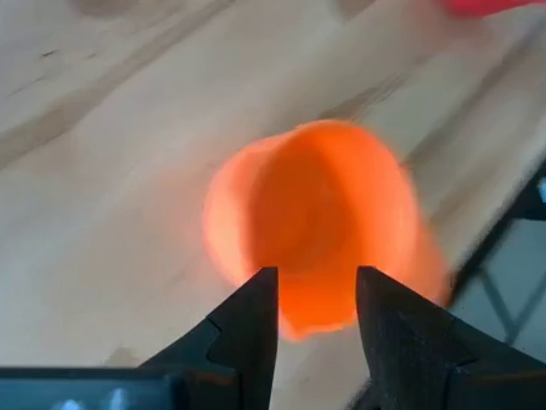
Is it the case that the spot at pixel [201, 325] lies farther from the camera than the spot at pixel [360, 123]?

no

Length of the straight line joining the spot at pixel [360, 123] and the spot at pixel [51, 333] (centimeters)?

18.7 centimetres

Estimate the distance from the camera to the spot at pixel [79, 243]. Report lengths in centimeters.

16.8 centimetres

